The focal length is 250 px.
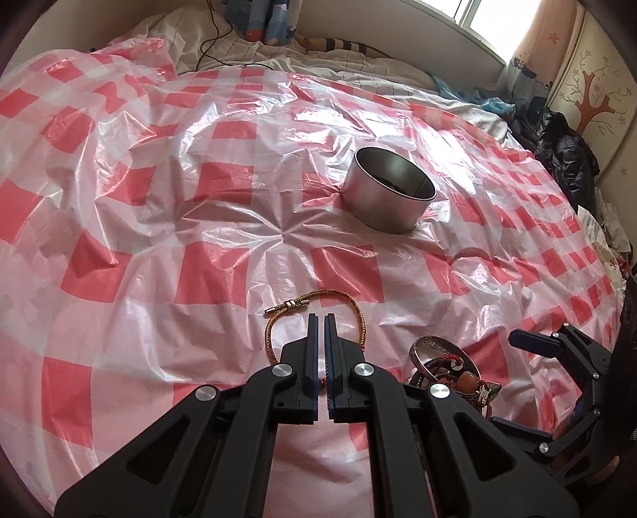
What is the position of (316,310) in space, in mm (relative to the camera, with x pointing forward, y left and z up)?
(178, 0, -37)

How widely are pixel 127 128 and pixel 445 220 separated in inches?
16.55

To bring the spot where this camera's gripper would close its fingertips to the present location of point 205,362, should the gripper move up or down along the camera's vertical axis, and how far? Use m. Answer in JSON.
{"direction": "down", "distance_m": 0.030}

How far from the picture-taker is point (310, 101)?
0.420 m

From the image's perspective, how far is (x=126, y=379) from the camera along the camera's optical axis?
102mm

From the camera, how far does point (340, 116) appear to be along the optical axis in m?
0.408

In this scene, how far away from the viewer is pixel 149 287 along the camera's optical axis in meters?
0.149

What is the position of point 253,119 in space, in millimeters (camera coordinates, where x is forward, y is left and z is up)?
(309, 92, 205)

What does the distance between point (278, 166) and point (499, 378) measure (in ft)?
1.024

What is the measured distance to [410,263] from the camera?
0.216m

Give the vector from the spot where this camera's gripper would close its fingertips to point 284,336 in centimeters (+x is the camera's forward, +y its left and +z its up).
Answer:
(2.7, 2.1, -1.6)

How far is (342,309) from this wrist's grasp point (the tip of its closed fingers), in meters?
0.056

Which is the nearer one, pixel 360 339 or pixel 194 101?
pixel 360 339

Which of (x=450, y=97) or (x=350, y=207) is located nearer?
(x=350, y=207)

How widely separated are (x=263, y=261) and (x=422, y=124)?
1.830 feet

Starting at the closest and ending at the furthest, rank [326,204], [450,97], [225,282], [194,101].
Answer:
[225,282] < [326,204] < [194,101] < [450,97]

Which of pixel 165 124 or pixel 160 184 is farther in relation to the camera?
pixel 165 124

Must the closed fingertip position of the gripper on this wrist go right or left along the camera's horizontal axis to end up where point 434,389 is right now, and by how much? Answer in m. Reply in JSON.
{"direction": "right", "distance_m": 0.038}

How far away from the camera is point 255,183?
0.231 meters

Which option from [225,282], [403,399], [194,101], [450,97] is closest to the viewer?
[403,399]

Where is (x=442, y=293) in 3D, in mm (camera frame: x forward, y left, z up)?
(204, -116, -31)

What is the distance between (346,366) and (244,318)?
9.3 centimetres

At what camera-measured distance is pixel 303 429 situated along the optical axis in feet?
0.377

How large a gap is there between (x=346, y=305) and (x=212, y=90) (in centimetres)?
47.1

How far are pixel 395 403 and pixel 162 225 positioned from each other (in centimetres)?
22.1

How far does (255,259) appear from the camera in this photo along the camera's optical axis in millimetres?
192

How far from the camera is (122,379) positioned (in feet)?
0.328
